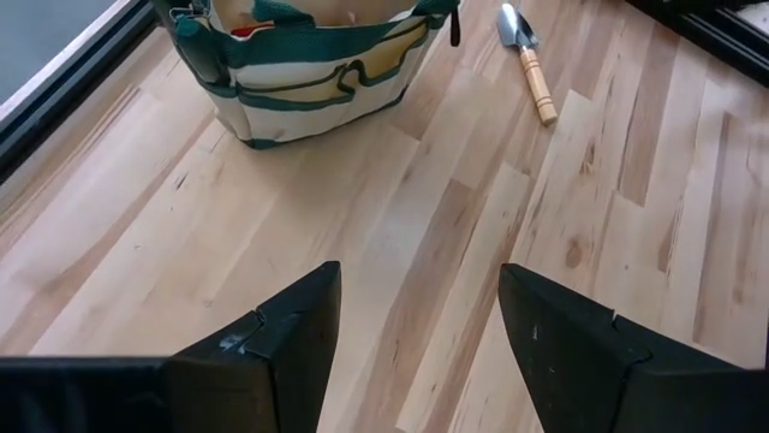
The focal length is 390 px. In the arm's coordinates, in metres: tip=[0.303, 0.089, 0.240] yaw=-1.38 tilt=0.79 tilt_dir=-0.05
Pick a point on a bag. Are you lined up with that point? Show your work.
Bag: pixel (303, 64)
Going straight down, the gripper lands at: (331, 355)
Gap right in the picture: about -0.043 m
Gap up in the picture: about 0.167 m
Picture right, in the arm's axes = (cos(yaw), sin(yaw)) = (cos(-1.38), sin(-1.38)) = (0.190, -0.982)
Picture up, in the arm's axes = (-sin(yaw), cos(yaw)) = (0.982, 0.190)
Move = gap right * picture right + gap up * picture up = -0.043 * (0.190, -0.982) + 0.167 * (0.982, 0.190) = (0.156, 0.074) m
Target = tip + move = (0.303, 0.089) + (0.156, 0.074) = (0.459, 0.163) m
Length of the move = sqrt(0.156^2 + 0.074^2) = 0.173 m
Lined up (within 0.02 m)? 0.173 >= 0.02, so no
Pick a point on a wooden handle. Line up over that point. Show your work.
Wooden handle: pixel (543, 100)
Going straight down, the gripper lands at: (331, 355)
Gap right in the picture: about 0.223 m
Gap up in the picture: about 0.280 m
Picture right, in the arm's axes = (cos(yaw), sin(yaw)) = (cos(-1.38), sin(-1.38)) = (0.190, -0.982)
Picture up, in the arm's axes = (-sin(yaw), cos(yaw)) = (0.982, 0.190)
Move = gap right * picture right + gap up * picture up = 0.223 * (0.190, -0.982) + 0.280 * (0.982, 0.190) = (0.317, -0.166) m
Target = tip + move = (0.303, 0.089) + (0.317, -0.166) = (0.620, -0.077) m
Length of the move = sqrt(0.317^2 + (-0.166)^2) = 0.358 m
Already lined up (within 0.02 m)? 0.358 >= 0.02, so no
